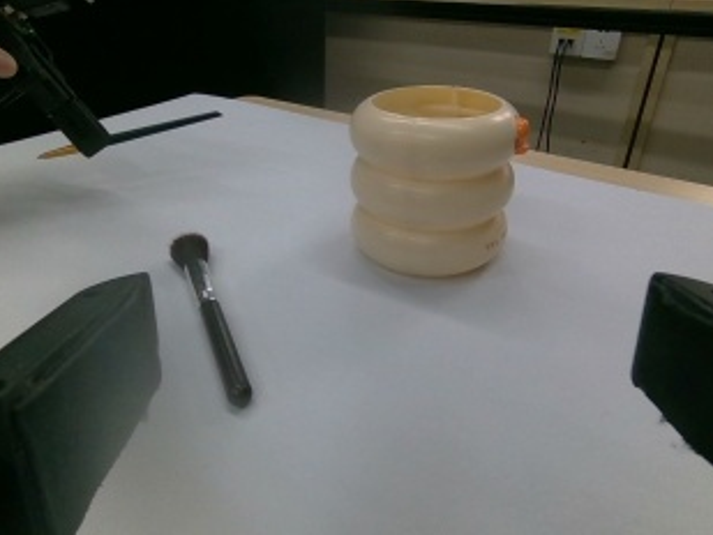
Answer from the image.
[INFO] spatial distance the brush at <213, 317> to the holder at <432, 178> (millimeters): 140
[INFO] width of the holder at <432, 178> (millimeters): 96
